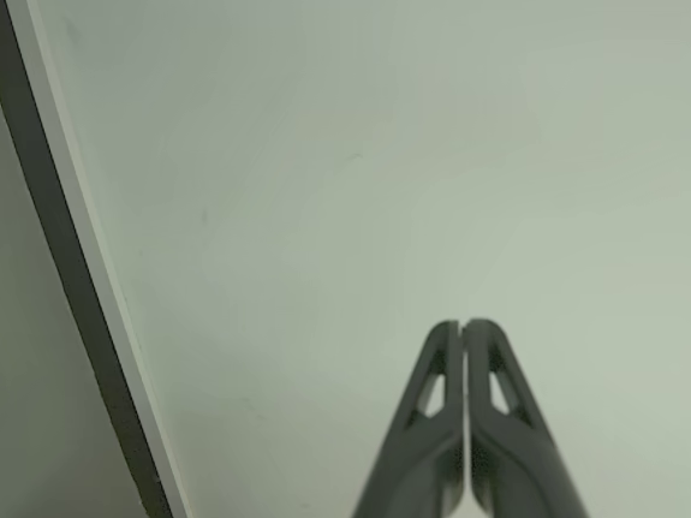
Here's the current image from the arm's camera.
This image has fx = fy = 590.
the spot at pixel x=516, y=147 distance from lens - 60.6 cm
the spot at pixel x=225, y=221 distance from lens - 71.2 cm
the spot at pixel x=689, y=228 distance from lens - 60.2 cm
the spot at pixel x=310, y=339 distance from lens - 76.1 cm
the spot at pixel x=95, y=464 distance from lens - 84.6 cm
